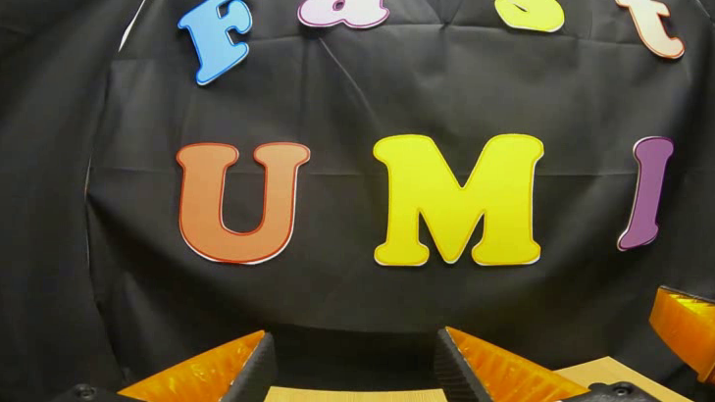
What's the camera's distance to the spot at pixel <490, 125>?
20.8 in.
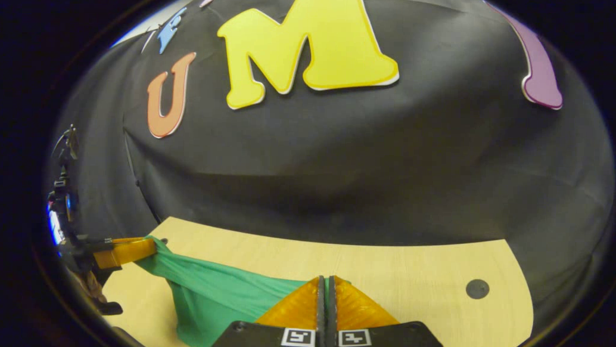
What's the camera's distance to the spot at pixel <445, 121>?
8.7 in.
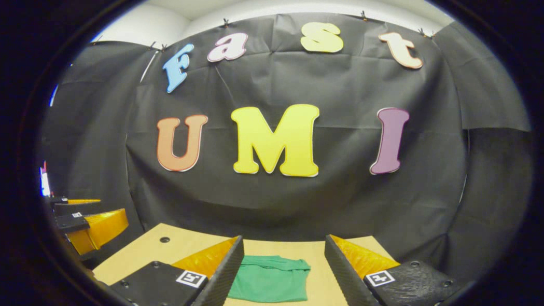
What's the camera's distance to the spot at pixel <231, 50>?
27.9 in.
